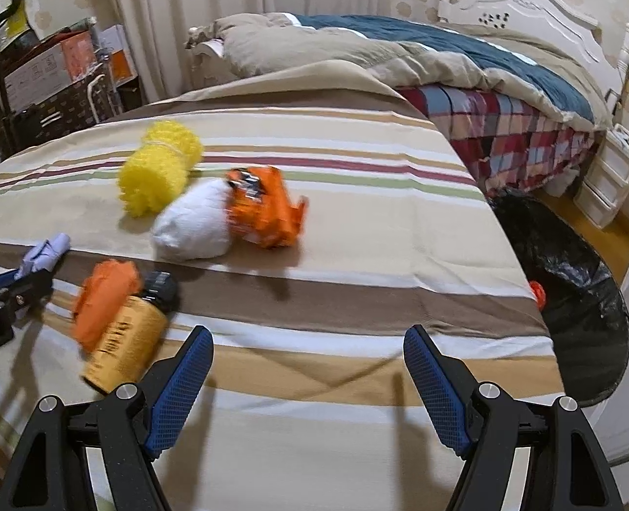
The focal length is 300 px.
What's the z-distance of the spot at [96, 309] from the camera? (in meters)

It's 0.128 m away.

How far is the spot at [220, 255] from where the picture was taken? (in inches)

6.6 in, roughly.

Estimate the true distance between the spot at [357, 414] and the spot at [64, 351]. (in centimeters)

About 16.3 cm.

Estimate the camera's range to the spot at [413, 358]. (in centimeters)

Depth: 10.5 cm.

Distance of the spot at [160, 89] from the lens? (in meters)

It's roughly 1.513 m from the lens.

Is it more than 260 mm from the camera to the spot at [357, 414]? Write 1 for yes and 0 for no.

0

